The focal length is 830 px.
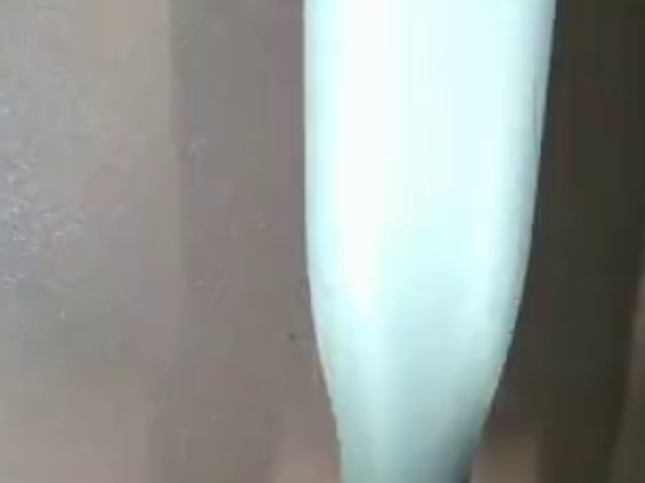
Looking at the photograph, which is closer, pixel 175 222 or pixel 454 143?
pixel 454 143

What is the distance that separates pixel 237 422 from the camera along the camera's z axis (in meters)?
0.21

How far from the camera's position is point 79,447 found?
8.47 inches

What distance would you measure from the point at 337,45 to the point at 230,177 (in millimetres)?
71

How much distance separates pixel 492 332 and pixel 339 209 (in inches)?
1.26

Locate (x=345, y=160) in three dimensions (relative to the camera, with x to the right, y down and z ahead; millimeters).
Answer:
(4, -12, 129)

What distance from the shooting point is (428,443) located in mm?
132

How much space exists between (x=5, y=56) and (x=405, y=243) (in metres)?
0.11

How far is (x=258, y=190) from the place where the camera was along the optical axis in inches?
7.63

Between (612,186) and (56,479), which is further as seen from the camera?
(56,479)

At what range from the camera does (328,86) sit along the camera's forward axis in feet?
0.43

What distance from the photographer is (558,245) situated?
18.6cm

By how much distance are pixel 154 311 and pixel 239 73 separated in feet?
0.20

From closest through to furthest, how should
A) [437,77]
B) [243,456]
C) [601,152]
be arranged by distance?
[437,77] → [601,152] → [243,456]

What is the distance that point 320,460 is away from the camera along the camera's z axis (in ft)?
0.68

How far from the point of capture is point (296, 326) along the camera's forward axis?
20.0 cm

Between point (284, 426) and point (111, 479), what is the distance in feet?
0.15

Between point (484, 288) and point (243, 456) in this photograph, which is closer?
point (484, 288)

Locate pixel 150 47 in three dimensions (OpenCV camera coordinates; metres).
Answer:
(-0.037, -0.042, 0.190)

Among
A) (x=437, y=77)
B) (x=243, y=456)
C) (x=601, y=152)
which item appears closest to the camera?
(x=437, y=77)

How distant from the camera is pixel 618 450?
195 mm

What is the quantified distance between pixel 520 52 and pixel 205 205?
0.09 meters

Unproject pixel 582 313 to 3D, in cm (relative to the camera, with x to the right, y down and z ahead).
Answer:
(6.1, 1.7, 18.9)
